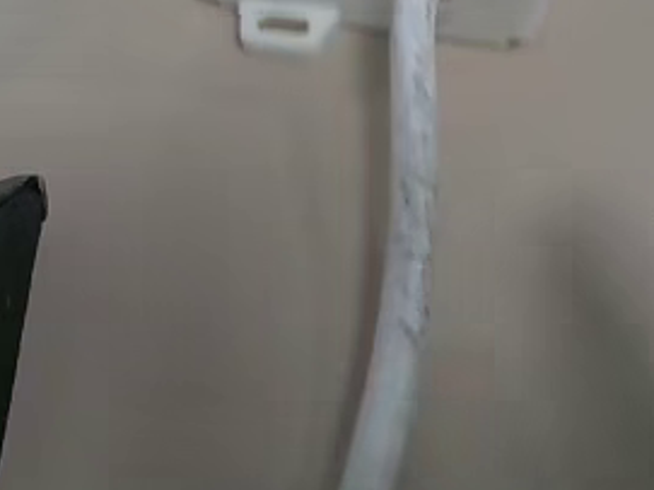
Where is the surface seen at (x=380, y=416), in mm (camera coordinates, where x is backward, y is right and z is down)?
(-109, 6, 19)

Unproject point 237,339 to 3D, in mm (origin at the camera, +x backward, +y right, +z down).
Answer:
(-121, -11, 12)

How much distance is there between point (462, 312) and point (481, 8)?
47mm

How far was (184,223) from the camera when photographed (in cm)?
13.1

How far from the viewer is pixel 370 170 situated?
135 mm

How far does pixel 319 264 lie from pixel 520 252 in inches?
1.01

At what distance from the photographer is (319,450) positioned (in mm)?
113

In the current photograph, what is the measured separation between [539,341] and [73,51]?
8.4 centimetres

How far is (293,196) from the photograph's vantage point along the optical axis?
0.436 feet

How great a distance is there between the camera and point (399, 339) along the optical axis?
0.373 feet

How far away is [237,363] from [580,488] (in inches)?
1.63

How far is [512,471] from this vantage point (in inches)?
4.32

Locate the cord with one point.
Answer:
(396, 351)

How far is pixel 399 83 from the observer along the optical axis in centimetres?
13.0

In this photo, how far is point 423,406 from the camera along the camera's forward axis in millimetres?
114
